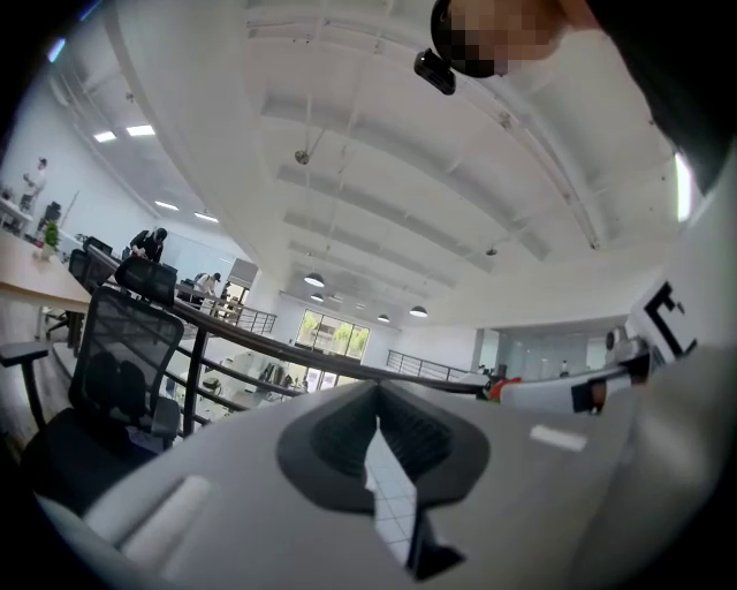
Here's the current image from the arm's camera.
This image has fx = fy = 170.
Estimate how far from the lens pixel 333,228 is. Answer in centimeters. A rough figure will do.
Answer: 443 centimeters.
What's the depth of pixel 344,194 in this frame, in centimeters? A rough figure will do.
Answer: 317 centimeters.
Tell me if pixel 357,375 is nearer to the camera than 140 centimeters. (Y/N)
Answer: Y.
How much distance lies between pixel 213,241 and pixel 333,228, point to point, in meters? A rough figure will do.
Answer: 3.91 meters.
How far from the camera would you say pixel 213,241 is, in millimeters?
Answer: 4177 millimeters.
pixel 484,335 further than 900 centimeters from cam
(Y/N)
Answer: N.
